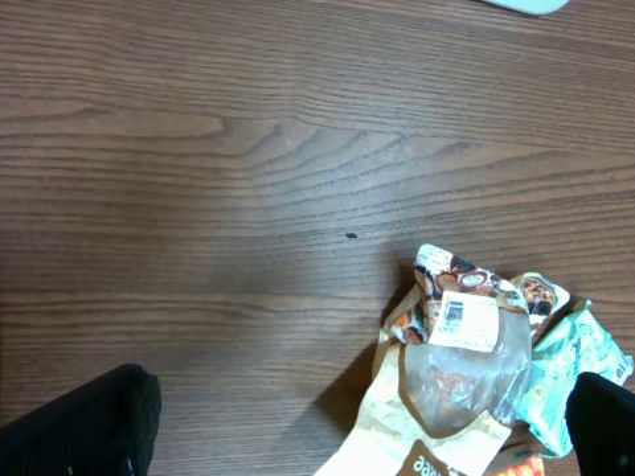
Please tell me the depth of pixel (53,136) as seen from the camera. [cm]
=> 29.4 cm
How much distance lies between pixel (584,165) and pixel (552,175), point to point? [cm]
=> 3.2 cm
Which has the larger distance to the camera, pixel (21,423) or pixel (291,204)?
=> pixel (291,204)
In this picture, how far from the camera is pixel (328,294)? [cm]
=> 32.1 cm
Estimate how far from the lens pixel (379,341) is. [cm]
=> 32.7 cm
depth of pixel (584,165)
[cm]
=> 34.3 cm
